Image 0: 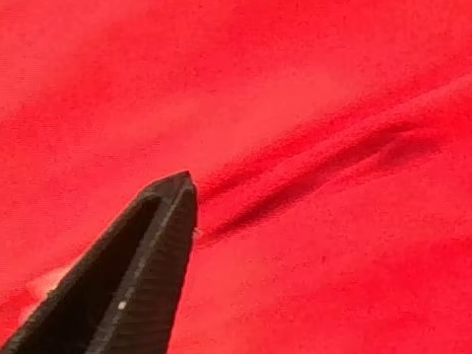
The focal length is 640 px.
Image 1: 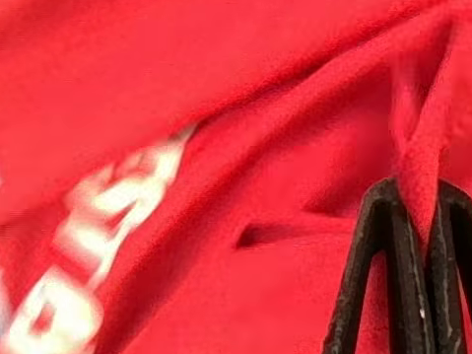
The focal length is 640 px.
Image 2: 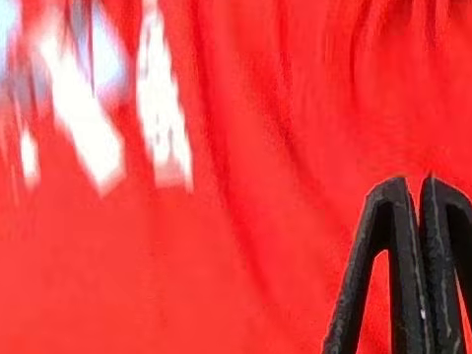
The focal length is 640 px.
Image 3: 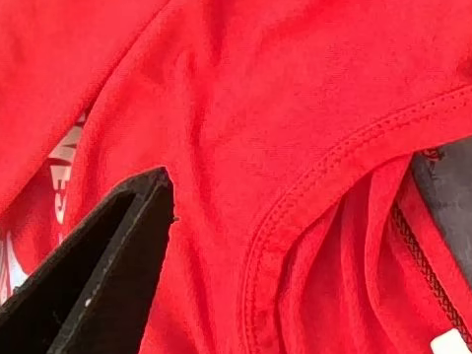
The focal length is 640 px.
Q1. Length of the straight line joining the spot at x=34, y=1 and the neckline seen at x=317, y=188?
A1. approx. 124 mm

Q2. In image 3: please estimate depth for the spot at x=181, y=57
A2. approx. 222 mm

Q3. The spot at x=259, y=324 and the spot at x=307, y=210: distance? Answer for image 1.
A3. approx. 27 mm

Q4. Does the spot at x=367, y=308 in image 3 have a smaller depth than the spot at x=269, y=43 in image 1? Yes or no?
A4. no

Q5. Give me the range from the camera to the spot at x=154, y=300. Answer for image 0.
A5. approx. 97 mm

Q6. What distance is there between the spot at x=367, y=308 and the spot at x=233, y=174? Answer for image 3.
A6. approx. 64 mm

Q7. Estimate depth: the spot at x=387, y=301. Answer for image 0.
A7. approx. 162 mm

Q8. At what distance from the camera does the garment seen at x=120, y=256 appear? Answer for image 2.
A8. approx. 319 mm

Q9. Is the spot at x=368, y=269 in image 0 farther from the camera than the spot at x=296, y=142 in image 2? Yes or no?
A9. no

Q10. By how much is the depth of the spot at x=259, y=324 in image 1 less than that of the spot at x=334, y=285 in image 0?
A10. 26 mm

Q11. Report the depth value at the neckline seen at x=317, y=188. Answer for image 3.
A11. approx. 199 mm

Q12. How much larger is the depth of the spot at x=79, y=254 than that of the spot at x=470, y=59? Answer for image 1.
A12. approx. 31 mm

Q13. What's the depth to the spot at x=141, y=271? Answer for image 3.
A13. approx. 102 mm

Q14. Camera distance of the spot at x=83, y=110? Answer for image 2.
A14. approx. 318 mm

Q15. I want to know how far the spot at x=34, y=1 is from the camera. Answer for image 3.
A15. approx. 245 mm

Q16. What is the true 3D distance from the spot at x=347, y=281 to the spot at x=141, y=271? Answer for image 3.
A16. approx. 119 mm

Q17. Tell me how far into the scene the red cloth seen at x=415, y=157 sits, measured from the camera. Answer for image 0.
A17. approx. 160 mm

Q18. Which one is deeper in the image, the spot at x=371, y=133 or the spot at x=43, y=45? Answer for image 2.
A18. the spot at x=43, y=45

